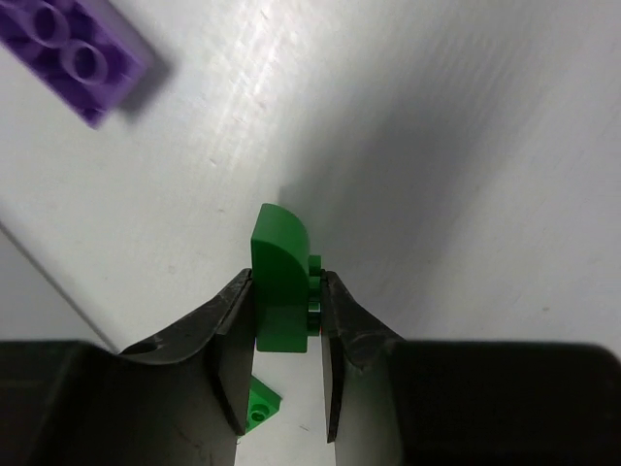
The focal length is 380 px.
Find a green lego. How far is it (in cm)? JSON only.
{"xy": [285, 274], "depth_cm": 13.2}
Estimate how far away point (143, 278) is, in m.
0.187
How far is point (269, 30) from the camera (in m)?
0.141
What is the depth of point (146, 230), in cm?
17.6
